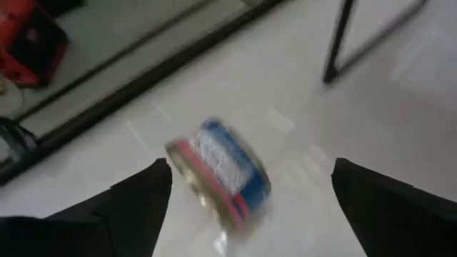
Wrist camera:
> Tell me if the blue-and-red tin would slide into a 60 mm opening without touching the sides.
yes
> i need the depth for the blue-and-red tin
approximately 137 mm
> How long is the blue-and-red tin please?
approximately 65 mm
